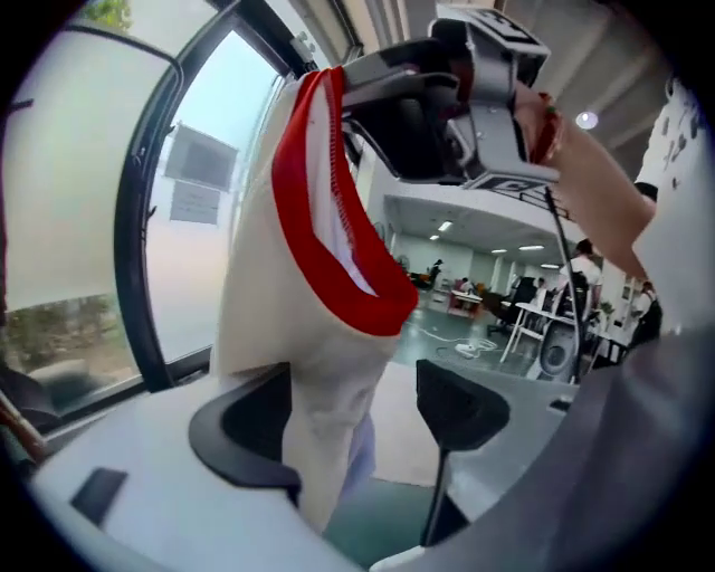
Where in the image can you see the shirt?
(268,325)

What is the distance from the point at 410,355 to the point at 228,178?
2.166 m

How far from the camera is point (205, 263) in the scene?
33.55 inches

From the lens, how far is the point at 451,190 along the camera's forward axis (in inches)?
125.50

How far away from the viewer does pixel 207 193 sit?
745mm

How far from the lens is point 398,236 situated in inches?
209.72

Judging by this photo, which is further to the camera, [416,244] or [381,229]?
[416,244]

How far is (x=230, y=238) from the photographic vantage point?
994mm

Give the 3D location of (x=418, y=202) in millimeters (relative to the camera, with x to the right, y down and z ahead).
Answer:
(1472, -1845, 3630)

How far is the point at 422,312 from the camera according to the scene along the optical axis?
10.683 feet

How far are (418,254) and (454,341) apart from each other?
3.685 meters

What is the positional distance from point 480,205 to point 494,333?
106.69 inches

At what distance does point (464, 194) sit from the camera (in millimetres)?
3123

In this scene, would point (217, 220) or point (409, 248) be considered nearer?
point (217, 220)

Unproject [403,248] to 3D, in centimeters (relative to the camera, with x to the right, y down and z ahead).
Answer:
(157.7, -106.8, 536.3)

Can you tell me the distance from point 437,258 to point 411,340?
3969 millimetres

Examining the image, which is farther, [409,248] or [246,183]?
[409,248]

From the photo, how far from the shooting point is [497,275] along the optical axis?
4615 mm
